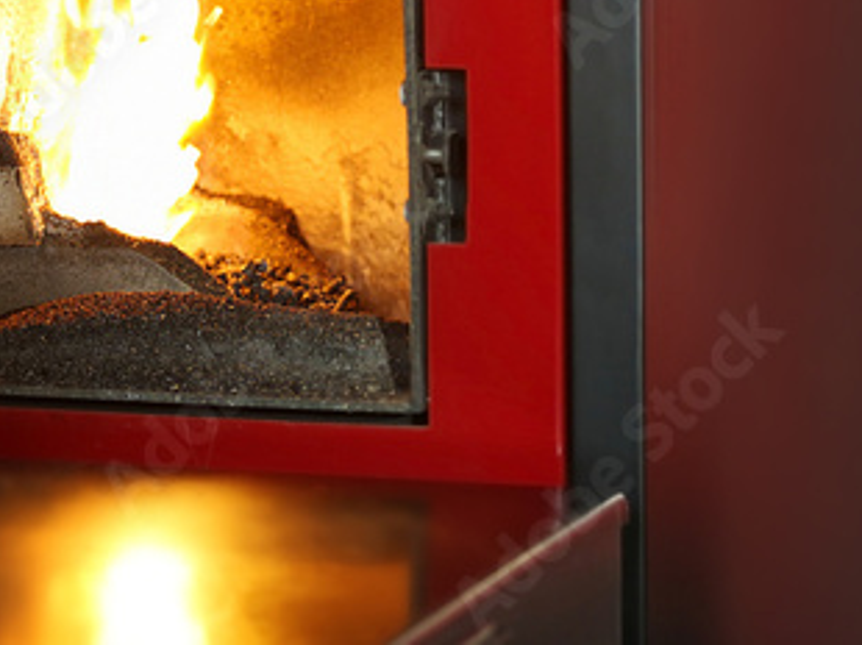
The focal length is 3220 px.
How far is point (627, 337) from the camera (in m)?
1.62
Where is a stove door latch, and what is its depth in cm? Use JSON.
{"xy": [440, 157], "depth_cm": 164.3}
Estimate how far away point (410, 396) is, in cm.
166.0
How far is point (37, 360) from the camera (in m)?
1.75
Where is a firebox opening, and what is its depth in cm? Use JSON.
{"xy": [162, 143], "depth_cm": 186.2}
